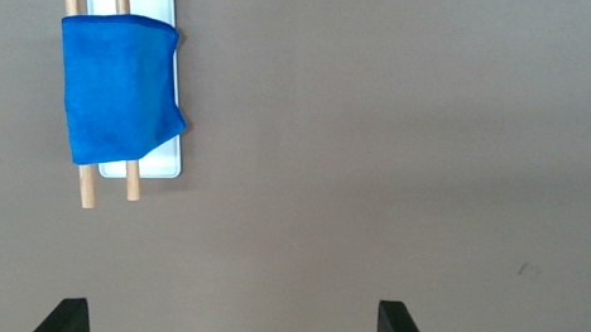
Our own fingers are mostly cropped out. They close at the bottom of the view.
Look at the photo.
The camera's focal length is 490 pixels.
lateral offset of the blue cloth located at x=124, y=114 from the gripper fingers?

Just about 13.7 centimetres to the left.

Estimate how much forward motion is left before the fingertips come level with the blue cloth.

35.5 centimetres more.

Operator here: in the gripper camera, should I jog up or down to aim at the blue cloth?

Go up to aim at the blue cloth.

